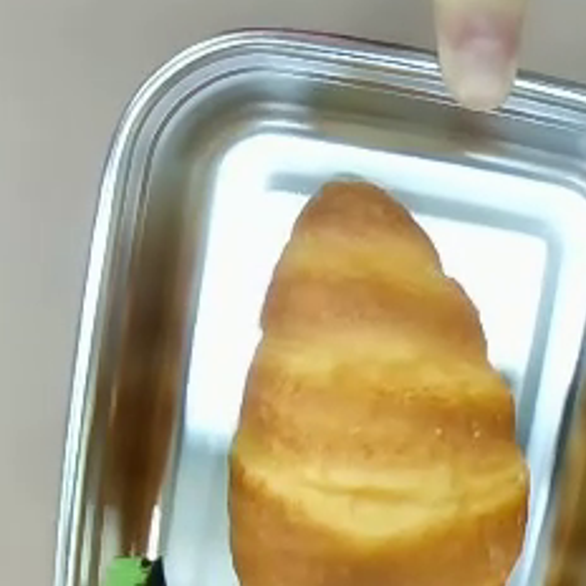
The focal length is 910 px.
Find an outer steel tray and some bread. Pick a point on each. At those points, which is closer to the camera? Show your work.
Outer steel tray: at (584, 215), depth ~ 22.0 cm
Bread: at (377, 466), depth ~ 18.3 cm
Comparison: 18.3 < 22.0
Closer: bread
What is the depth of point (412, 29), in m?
0.22
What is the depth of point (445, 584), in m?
0.19
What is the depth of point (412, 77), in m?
0.17
